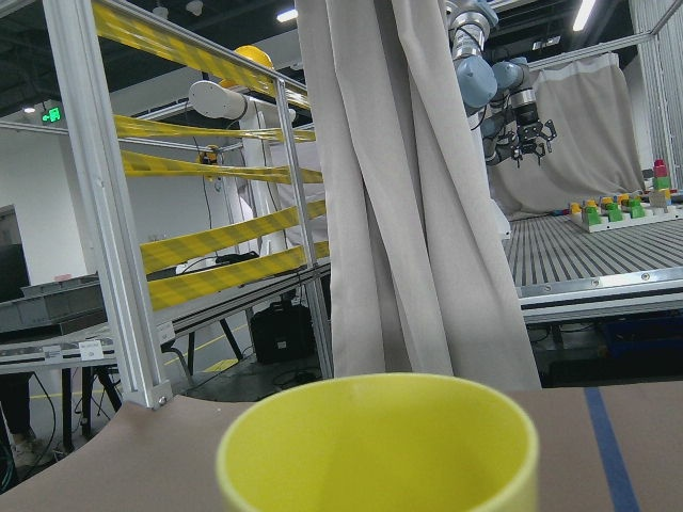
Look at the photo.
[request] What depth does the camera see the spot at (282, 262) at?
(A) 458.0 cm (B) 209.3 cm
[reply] (B)
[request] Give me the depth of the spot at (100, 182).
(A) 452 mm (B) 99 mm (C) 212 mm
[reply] (A)
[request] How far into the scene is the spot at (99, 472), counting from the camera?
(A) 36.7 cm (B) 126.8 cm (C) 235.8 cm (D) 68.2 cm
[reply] (A)
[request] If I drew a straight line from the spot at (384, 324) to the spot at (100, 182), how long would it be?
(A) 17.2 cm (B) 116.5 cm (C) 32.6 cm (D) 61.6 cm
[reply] (D)
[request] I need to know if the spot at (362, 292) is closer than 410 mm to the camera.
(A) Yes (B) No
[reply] (B)
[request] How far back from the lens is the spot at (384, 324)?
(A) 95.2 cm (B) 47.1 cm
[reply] (A)
